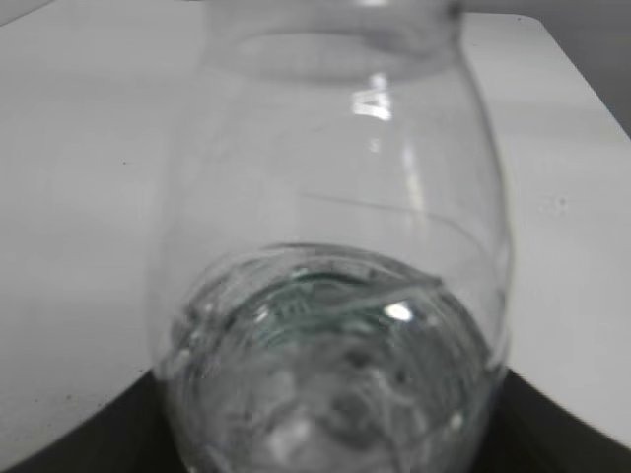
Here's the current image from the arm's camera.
Question: Which of the surface at (493, 118) or the surface at (376, 24) is the shorter distance from the camera?
Answer: surface at (493, 118)

Question: Please give distance of the surface at (493, 118) from the surface at (376, 24). (Unit: centimetres) Number only.
Answer: 21.0

Question: Between the surface at (360, 153) and the surface at (56, 169), how far is it? (Unit: centimetres) Number only.
Answer: 19.2

